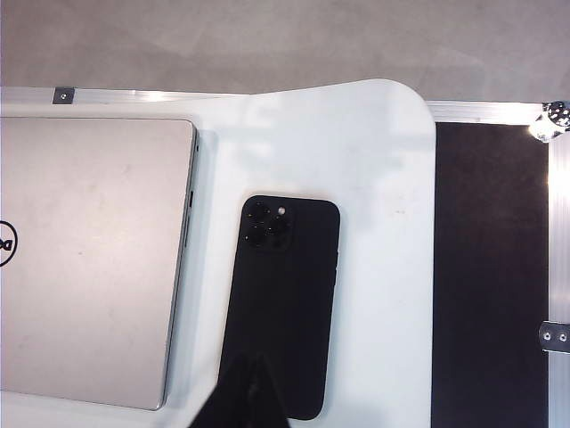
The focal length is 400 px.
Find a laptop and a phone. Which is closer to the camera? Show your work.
Laptop: at (98, 192), depth ≈ 33.8 cm
Phone: at (280, 309), depth ≈ 30.4 cm
Comparison: 30.4 < 33.8
Answer: phone
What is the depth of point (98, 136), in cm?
34.7
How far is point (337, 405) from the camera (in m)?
0.30
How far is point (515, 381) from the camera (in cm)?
42.8
